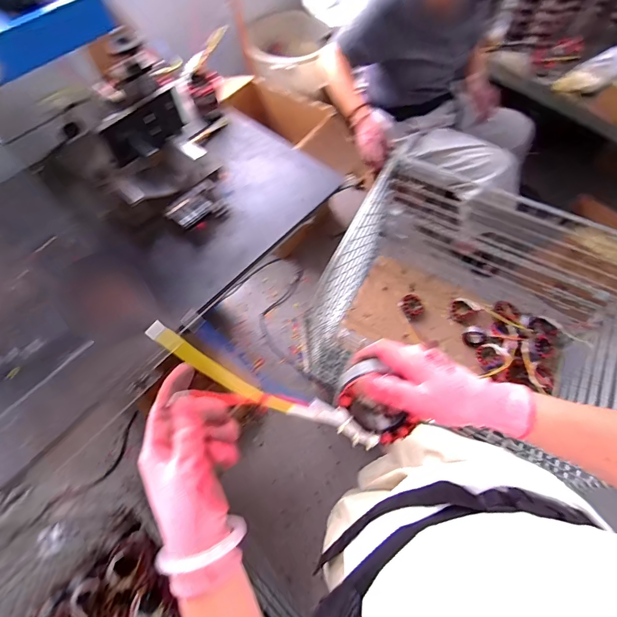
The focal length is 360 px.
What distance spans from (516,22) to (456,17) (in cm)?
54.7

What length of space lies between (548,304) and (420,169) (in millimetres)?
664

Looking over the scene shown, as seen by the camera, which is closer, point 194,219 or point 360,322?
point 194,219

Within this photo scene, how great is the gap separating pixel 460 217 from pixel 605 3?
120.7 cm

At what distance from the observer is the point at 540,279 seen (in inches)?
48.25

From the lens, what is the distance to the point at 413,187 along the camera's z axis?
1159 mm

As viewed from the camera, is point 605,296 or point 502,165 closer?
point 605,296

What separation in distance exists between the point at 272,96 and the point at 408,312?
3.225 feet

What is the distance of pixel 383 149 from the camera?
1063 mm

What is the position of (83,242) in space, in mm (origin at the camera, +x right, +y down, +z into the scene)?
(-491, -144, 797)

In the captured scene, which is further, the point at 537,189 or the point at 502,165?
the point at 537,189

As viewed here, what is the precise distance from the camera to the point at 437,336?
1.325 meters

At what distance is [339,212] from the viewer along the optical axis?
1.751 metres

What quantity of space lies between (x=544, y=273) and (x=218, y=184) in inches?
41.54

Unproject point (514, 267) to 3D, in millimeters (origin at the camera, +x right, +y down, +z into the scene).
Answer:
(699, -140, 1235)

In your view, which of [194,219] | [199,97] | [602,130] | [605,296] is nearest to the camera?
[194,219]

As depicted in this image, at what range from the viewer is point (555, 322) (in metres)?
1.261

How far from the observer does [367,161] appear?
1.097 m

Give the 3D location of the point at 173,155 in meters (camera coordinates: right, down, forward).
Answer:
(-0.285, -0.323, 0.771)

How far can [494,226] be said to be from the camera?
44.76 inches

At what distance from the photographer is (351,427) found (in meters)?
0.374

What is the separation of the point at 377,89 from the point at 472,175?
0.474 meters

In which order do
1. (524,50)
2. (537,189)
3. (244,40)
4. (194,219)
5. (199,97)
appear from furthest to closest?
(537,189)
(244,40)
(524,50)
(199,97)
(194,219)
